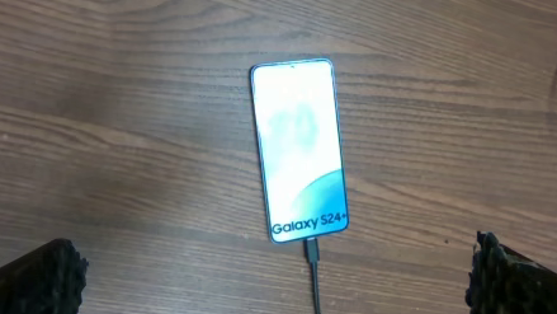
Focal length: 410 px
<question>From the camera, how far is the phone?
A. 8.3 cm
B. 17.4 cm
C. 4.0 cm
D. 36.2 cm</question>
<answer>D</answer>
<question>will need to grip the phone, how wide is it
A. 7.3 cm
B. 5.2 cm</question>
<answer>A</answer>
<question>Length of the phone (longest side)?
A. 22.4 cm
B. 15.5 cm</question>
<answer>B</answer>
